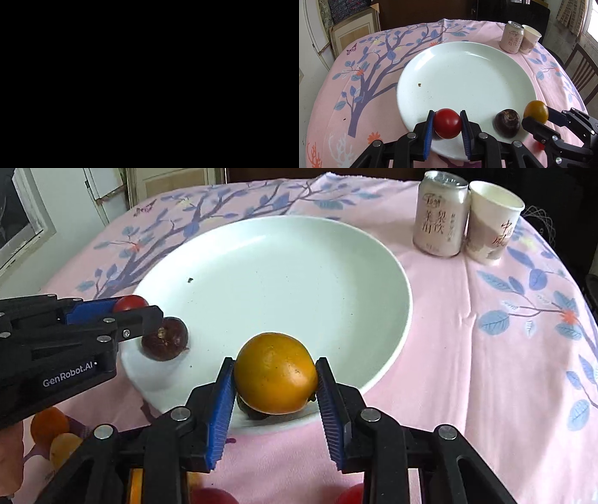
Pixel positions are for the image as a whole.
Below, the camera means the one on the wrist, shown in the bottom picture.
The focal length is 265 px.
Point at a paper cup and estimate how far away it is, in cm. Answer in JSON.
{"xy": [491, 228], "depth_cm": 20.6}
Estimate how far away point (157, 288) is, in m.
0.260
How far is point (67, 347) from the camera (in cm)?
7.9
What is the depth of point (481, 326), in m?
0.182
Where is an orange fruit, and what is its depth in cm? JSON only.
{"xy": [275, 372], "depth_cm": 10.3}
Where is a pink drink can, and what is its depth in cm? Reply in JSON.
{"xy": [442, 215], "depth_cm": 23.1}
